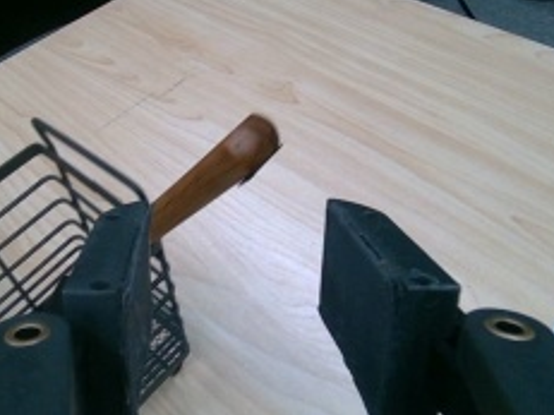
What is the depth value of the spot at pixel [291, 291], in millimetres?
312
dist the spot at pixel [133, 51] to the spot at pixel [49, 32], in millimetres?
1113
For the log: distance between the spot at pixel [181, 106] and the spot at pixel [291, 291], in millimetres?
187
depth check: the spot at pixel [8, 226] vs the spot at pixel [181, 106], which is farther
spot at pixel [181, 106]
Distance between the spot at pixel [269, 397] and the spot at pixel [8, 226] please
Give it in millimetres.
211
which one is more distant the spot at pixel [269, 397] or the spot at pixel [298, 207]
spot at pixel [298, 207]
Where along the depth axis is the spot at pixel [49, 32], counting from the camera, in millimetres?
1387
